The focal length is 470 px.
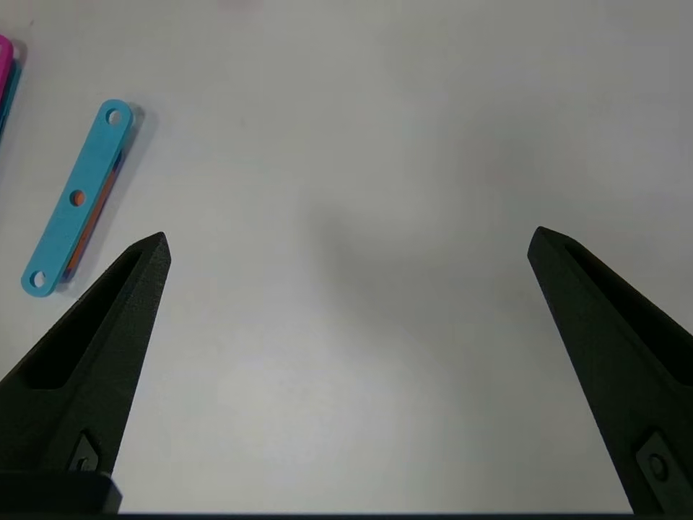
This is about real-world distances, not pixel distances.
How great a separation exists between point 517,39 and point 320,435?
23.1 cm

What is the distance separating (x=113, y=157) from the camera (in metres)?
0.25

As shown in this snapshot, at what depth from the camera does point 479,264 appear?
0.799 ft

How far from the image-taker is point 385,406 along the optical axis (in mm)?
239

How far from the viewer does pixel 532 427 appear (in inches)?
9.20

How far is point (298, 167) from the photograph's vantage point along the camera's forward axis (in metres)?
0.26

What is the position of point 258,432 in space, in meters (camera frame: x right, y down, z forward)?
(-0.047, 0.091, 0.243)

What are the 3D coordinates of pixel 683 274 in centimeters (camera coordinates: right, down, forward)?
(16.2, 0.7, 23.7)

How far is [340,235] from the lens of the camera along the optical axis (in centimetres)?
25.0

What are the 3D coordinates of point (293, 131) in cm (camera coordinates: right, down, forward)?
(-3.0, -7.1, 25.7)

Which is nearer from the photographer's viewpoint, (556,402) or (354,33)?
(556,402)

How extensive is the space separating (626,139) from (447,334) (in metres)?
0.13

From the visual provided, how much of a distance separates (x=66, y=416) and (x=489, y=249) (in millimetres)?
211

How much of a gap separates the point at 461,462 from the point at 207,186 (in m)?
0.20

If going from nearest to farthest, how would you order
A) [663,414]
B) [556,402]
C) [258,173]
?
1. [663,414]
2. [556,402]
3. [258,173]

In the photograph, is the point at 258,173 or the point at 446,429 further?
the point at 258,173

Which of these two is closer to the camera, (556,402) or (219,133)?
(556,402)

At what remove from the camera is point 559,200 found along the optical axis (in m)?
0.24

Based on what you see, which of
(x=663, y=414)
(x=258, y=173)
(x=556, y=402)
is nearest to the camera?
(x=663, y=414)

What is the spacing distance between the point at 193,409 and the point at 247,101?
0.17 meters

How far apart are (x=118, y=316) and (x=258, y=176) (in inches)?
6.91

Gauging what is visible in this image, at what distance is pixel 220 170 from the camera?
25.8cm

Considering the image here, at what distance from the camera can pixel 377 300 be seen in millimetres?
245
